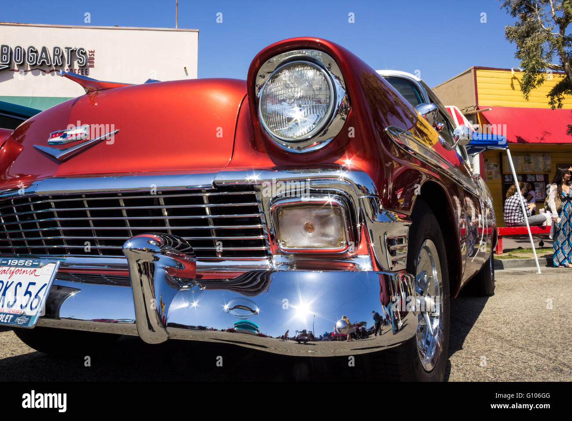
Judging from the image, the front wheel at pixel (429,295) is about 0.57 m long.
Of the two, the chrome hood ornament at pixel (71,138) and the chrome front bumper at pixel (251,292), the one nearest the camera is the chrome front bumper.
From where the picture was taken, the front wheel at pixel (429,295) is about 2.02 m away.
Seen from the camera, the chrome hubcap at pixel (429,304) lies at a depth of 2.00 m.
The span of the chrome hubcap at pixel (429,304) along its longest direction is 0.43 m.
